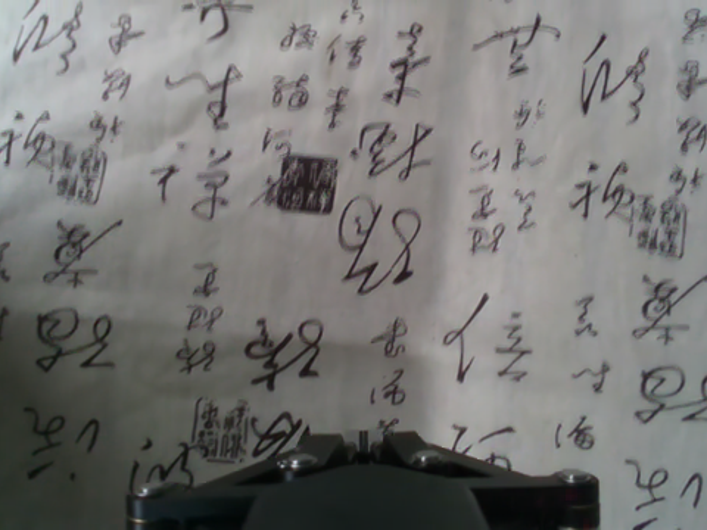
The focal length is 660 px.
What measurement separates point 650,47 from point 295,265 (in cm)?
22.2

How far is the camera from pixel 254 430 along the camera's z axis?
34.3 centimetres

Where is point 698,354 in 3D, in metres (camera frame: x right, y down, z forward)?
(0.176, 0.045, 0.335)

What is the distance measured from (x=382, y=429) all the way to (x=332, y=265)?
3.46 inches

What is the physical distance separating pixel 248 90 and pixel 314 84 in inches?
1.41

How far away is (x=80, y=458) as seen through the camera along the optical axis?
1.135 feet

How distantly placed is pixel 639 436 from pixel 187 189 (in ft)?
0.87

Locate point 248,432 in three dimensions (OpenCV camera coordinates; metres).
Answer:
(-0.054, 0.085, 0.343)

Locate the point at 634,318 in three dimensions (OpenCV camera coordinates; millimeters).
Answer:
(144, 28, 339)

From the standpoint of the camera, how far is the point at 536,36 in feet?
1.16

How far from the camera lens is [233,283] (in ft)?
1.15

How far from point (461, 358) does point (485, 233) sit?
2.62 inches

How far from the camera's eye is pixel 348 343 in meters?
0.34

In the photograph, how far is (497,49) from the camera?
1.165ft

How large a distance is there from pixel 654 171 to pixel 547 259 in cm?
7.4

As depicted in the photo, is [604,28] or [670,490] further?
[604,28]

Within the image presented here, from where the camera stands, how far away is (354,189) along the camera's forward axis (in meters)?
0.35

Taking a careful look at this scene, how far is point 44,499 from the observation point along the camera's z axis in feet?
1.13

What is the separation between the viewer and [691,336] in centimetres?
33.6
